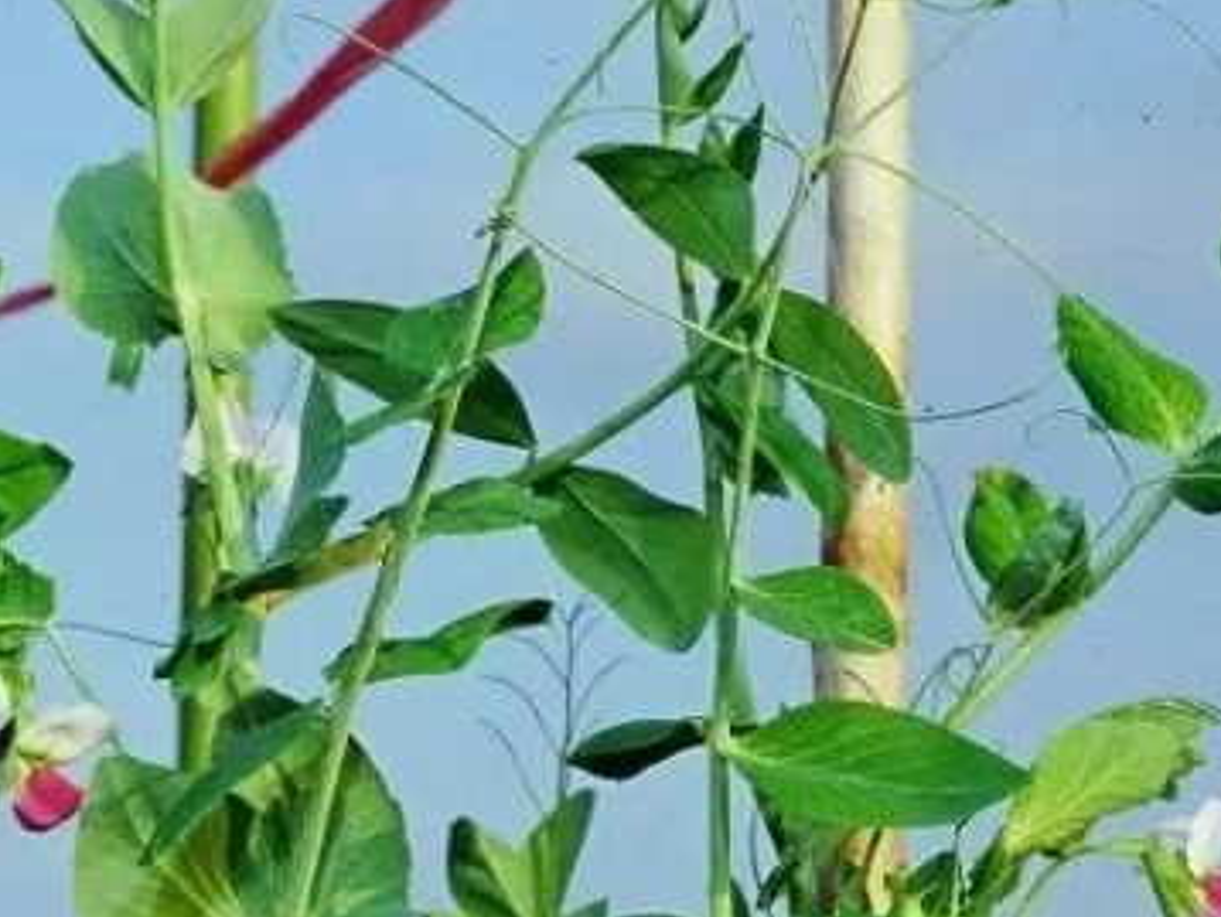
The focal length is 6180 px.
* **gripper opening for the green leaf at pixel x=871, y=765:** 22 millimeters
* **the green leaf at pixel x=871, y=765 depth (from camera):** 1069 millimeters
* **the green leaf at pixel x=871, y=765 estimated length:** 51 millimeters
